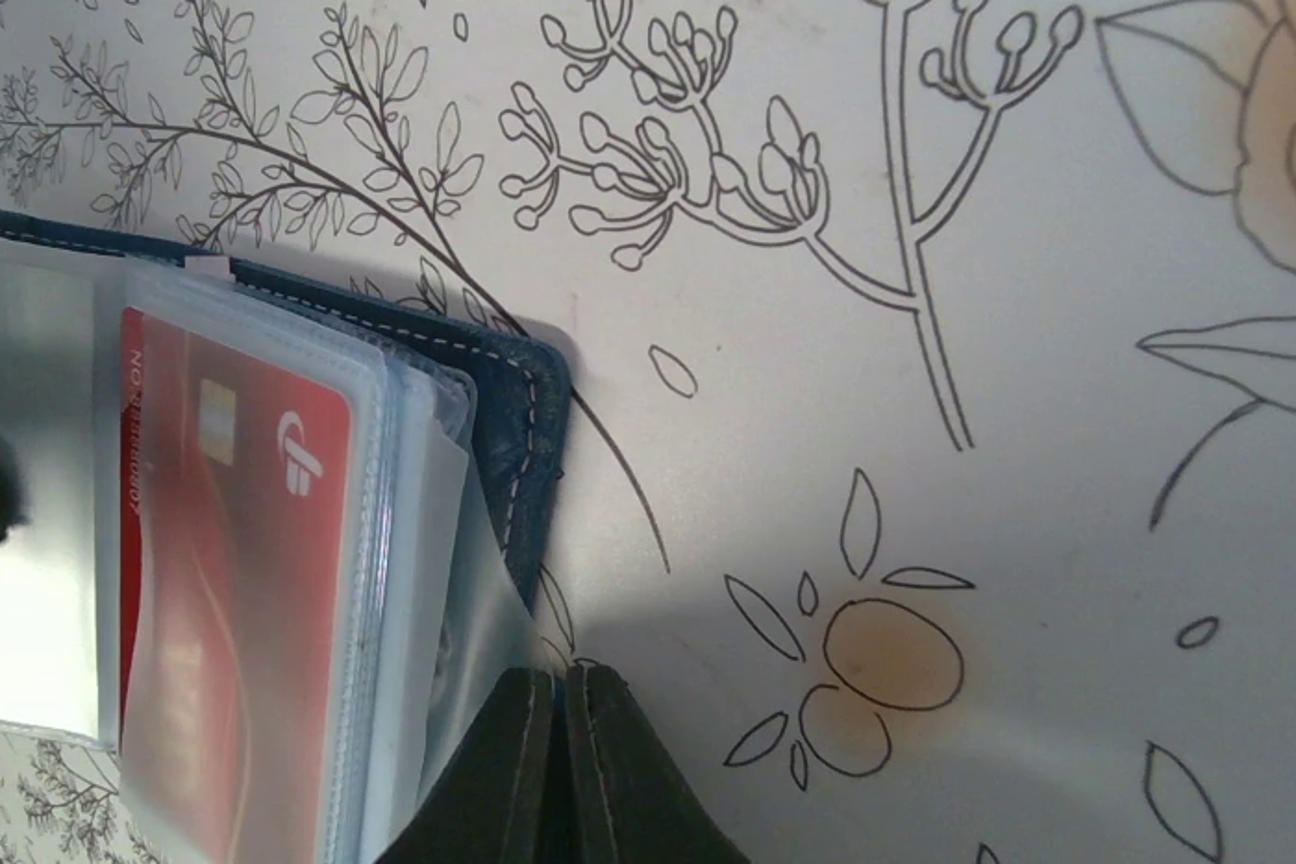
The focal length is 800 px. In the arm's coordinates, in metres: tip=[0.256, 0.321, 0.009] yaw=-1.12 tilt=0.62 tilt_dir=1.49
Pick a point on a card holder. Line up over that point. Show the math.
Card holder: pixel (515, 369)
Spot straight below the gripper: (583, 699)
Gap right in the image ≈ -0.006 m
Gap up in the image ≈ 0.041 m
Image right, in the arm's axes = (cos(yaw), sin(yaw)) = (cos(-1.12), sin(-1.12)) = (0.436, -0.900)
Image up, in the arm's axes = (-sin(yaw), cos(yaw)) = (0.900, 0.436)
Move = gap right × image right + gap up × image up = -0.006 × (0.436, -0.900) + 0.041 × (0.900, 0.436) = (0.034, 0.023) m
Goal = tip + move = (0.256, 0.321) + (0.034, 0.023) = (0.290, 0.344) m
Distance to move = √(0.034² + 0.023²) = 0.041 m
Lined up before the move (within 0.02 m)? 0.041 ≥ 0.02, so no
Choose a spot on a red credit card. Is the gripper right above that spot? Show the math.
Red credit card: pixel (237, 461)
Spot straight below the gripper: (583, 699)
Gap right in the image ≈ -0.046 m
Gap up in the image ≈ 0.028 m
Image right, in the arm's axes = (cos(yaw), sin(yaw)) = (cos(-1.12), sin(-1.12)) = (0.436, -0.900)
Image up, in the arm's axes = (-sin(yaw), cos(yaw)) = (0.900, 0.436)
Move = gap right × image right + gap up × image up = -0.046 × (0.436, -0.900) + 0.028 × (0.900, 0.436) = (0.005, 0.054) m
Goal = tip + move = (0.256, 0.321) + (0.005, 0.054) = (0.261, 0.375) m
Distance to move = √(0.005² + 0.054²) = 0.054 m
Lined up (within 0.02 m)? 0.054 ≥ 0.02, so no
